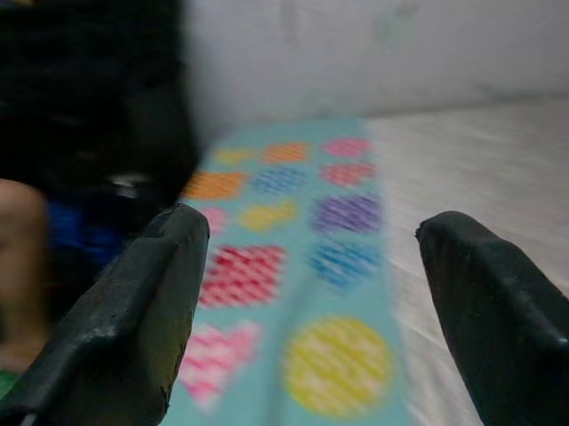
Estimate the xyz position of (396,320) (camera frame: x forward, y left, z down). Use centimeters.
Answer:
(49.4, -15.1, 15.5)

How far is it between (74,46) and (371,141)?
80.6 cm

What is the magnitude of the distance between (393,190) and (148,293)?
2.570 ft

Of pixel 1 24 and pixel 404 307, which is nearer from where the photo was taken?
pixel 404 307

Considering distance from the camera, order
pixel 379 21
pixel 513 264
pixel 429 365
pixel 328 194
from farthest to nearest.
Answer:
pixel 379 21 → pixel 328 194 → pixel 429 365 → pixel 513 264

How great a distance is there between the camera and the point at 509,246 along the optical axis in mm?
74

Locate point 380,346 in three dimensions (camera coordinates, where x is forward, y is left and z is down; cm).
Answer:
(45.9, -11.9, 17.7)

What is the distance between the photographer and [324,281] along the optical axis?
1.878 ft

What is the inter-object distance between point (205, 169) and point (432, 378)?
774 mm

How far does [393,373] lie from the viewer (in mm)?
426

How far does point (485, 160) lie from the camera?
863 mm

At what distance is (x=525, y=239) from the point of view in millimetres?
600

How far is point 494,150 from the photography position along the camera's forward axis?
89.4 centimetres

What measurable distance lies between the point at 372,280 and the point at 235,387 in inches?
10.04

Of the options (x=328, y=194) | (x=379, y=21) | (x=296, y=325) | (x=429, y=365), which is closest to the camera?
(x=429, y=365)

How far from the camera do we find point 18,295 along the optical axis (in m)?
0.831

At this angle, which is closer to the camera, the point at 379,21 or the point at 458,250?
the point at 458,250

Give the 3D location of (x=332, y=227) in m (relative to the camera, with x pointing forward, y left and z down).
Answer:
(0.700, -0.090, 0.038)

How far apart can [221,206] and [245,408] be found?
48.8cm

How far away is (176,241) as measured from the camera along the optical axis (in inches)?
2.98

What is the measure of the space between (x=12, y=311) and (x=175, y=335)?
3.282 ft

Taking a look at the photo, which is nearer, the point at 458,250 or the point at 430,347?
the point at 458,250

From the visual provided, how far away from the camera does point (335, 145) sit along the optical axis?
40.99 inches
